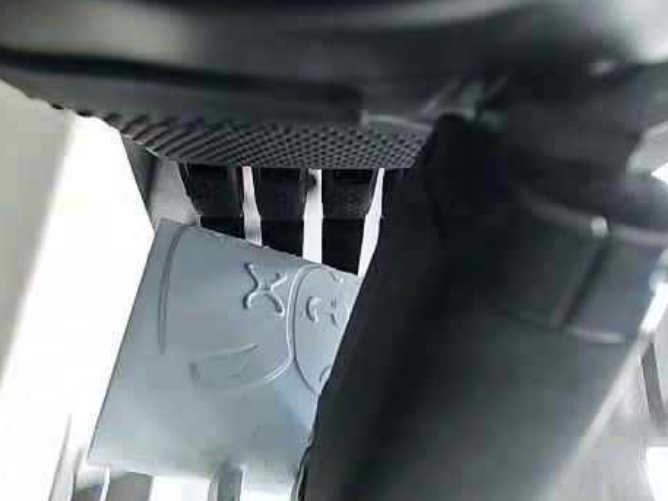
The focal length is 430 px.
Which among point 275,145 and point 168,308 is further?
point 168,308

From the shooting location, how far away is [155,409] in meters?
0.10

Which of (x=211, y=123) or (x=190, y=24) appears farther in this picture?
(x=211, y=123)

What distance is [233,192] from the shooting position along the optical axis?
0.13m

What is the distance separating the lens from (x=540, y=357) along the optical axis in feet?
0.14

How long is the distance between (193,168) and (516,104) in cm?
9.4

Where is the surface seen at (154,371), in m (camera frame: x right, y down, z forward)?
(-0.042, 0.028, 0.097)

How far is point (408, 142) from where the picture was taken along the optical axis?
70 mm

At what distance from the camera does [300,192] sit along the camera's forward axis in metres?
0.13

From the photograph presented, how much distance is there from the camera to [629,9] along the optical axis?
4.3 cm

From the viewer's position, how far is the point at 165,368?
0.321 feet

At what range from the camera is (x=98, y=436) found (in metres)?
0.09

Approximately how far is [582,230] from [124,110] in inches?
2.24

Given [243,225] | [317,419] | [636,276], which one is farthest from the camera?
[243,225]

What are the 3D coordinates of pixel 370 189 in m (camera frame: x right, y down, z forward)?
(0.011, -0.017, 0.128)

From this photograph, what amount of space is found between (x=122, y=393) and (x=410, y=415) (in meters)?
0.08

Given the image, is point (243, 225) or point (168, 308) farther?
point (243, 225)

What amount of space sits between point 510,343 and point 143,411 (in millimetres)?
85

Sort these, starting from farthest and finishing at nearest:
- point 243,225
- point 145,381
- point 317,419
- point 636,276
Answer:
point 243,225
point 145,381
point 317,419
point 636,276

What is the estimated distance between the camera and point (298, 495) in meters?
0.07

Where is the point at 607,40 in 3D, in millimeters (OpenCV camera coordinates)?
(26, -20, 45)

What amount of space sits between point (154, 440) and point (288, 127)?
0.07 m

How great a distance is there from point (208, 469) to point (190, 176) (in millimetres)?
78
